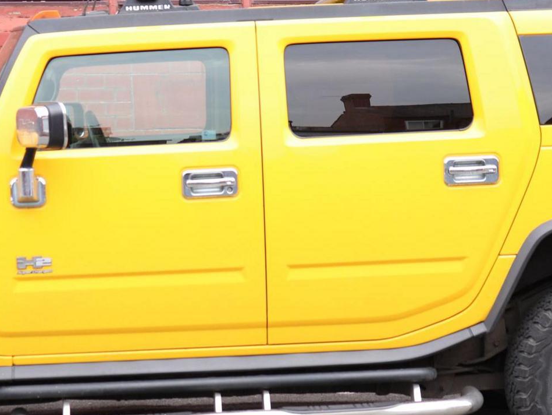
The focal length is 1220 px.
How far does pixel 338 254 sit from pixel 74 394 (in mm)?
1273

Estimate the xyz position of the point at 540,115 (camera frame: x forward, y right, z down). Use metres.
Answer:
(5.32, 1.14, -0.40)

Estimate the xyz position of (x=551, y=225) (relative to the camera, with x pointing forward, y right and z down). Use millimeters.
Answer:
(5268, 1174, 79)

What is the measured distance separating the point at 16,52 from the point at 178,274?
119 centimetres

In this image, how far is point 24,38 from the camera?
529 cm

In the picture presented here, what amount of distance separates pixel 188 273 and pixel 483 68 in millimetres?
1547

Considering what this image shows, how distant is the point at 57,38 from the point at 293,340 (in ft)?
5.40

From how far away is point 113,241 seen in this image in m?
5.13

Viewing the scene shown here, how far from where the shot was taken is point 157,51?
527cm

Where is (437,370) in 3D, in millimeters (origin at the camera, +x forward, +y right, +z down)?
(5634, 741, 748)

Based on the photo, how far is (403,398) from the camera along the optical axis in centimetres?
713

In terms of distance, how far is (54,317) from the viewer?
16.9 feet

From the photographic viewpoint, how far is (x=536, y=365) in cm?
529

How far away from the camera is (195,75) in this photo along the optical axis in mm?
5268

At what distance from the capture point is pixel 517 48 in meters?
5.36

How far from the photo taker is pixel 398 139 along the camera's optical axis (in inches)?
207

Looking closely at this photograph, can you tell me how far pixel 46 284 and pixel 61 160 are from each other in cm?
53

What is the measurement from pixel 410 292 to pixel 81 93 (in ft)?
5.42
